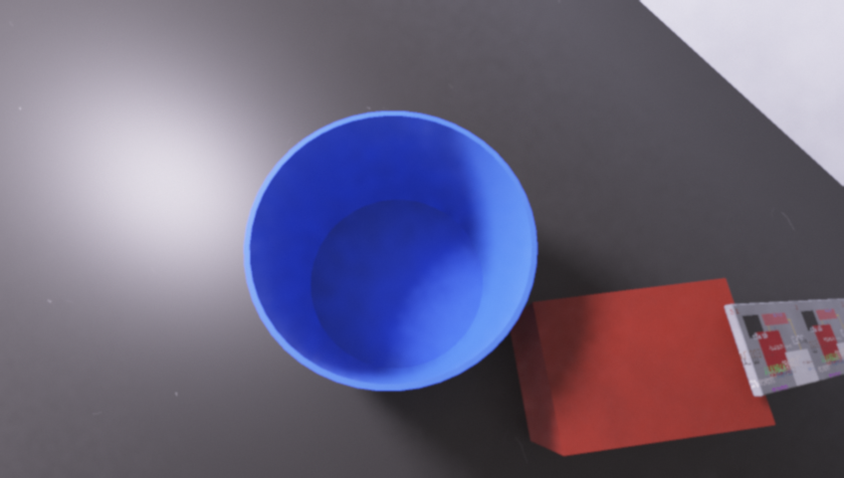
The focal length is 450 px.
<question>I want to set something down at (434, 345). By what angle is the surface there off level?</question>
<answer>About 0°.</answer>
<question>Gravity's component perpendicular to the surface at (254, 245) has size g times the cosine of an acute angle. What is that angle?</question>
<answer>About 89°.</answer>
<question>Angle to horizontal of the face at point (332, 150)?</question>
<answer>About 89°.</answer>
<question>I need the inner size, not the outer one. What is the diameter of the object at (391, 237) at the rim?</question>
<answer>About 5.3 inches.</answer>
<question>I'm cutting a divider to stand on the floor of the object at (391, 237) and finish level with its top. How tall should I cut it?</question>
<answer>About 3.5 inches.</answer>
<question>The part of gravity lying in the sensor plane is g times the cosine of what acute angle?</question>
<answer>About 72°.</answer>
